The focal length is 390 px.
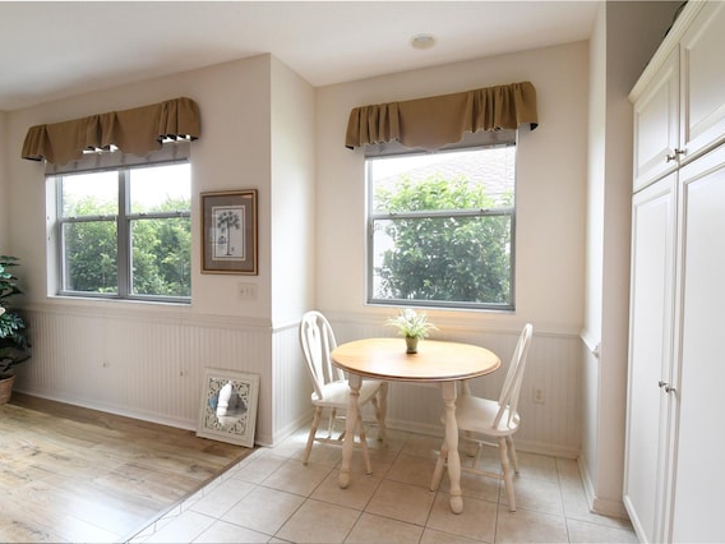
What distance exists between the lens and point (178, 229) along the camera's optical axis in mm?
3101

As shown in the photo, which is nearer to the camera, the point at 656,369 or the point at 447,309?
the point at 656,369

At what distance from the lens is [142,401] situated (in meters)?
3.14

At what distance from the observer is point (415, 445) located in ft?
8.70

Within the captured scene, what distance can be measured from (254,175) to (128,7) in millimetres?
1085

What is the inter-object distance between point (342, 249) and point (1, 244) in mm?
3229

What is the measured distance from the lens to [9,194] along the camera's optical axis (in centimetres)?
369

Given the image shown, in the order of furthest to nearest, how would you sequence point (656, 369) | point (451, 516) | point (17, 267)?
point (17, 267), point (451, 516), point (656, 369)

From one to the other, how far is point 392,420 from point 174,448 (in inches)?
60.0

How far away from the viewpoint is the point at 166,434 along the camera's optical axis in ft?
9.33

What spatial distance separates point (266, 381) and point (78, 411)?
183cm

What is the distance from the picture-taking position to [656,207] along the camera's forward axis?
1.51 m

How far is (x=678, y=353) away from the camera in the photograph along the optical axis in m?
1.31

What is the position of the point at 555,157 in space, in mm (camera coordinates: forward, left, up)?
(2456, -1254, 738)

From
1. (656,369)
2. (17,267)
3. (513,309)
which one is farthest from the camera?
(17,267)

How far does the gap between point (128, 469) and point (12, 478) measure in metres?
0.54

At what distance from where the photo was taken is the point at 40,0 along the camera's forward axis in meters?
2.09

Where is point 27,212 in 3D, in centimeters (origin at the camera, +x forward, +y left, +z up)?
(361, 306, 54)

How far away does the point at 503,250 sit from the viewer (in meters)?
2.68

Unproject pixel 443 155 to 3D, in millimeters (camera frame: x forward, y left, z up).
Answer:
(2819, -600, 859)

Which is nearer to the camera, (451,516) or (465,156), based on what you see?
(451,516)

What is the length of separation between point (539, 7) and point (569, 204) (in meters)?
1.14

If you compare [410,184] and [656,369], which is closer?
[656,369]
